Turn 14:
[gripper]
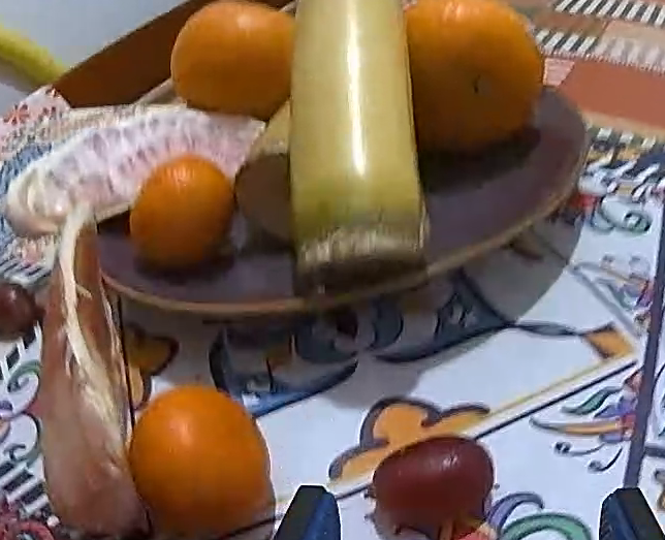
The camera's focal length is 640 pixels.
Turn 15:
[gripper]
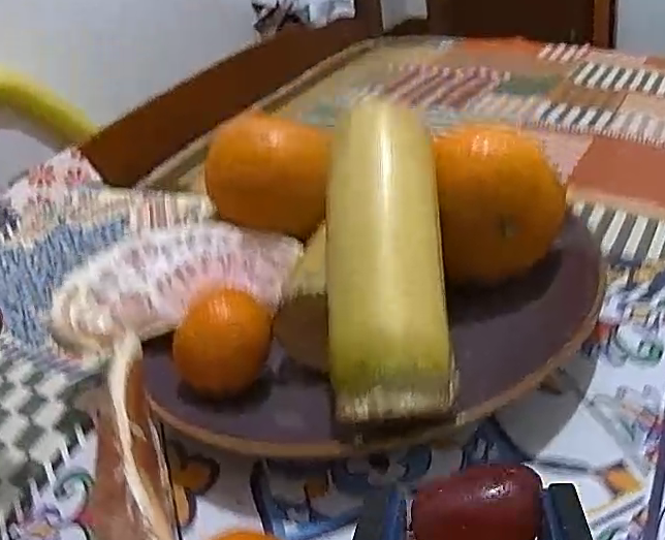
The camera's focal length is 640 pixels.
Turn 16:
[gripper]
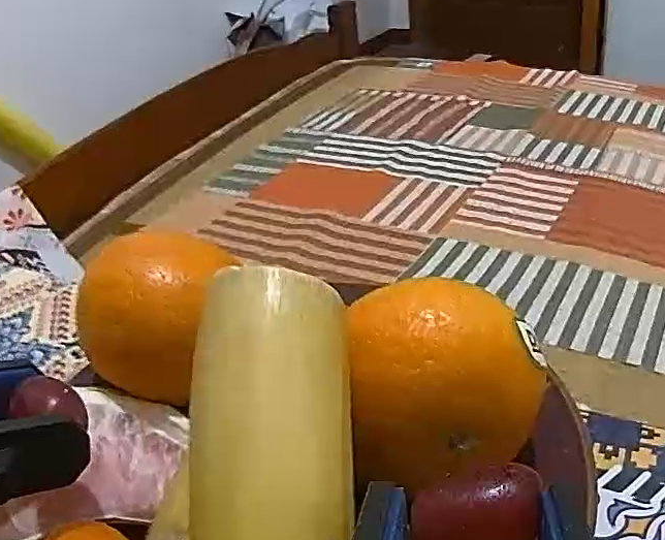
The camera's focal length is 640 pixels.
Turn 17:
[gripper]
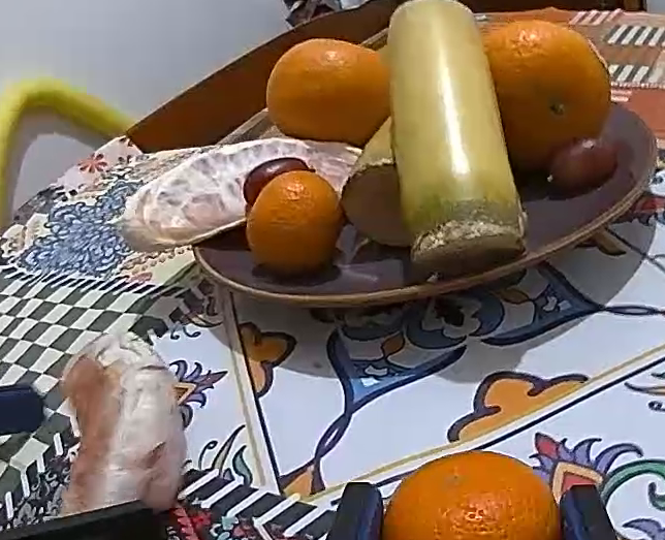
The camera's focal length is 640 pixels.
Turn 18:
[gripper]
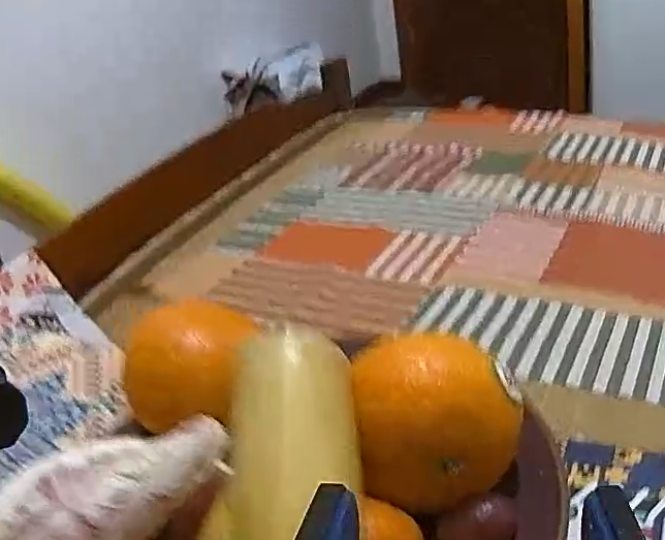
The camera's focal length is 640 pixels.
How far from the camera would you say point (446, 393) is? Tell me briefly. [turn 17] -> 18.2 cm, roughly.
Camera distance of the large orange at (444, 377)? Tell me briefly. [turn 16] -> Close to 15.0 cm.
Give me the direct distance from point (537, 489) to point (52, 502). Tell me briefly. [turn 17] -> That's roughly 16.1 cm.
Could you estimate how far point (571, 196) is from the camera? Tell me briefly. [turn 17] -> About 23.3 cm from the camera.
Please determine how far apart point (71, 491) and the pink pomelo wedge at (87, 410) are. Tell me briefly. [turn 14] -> Close to 2.0 cm.
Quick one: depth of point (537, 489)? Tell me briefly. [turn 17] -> Maybe 10.4 cm.
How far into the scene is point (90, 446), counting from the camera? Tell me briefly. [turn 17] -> 17.5 cm or so.
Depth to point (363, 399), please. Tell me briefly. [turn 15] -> 16.7 cm from the camera.
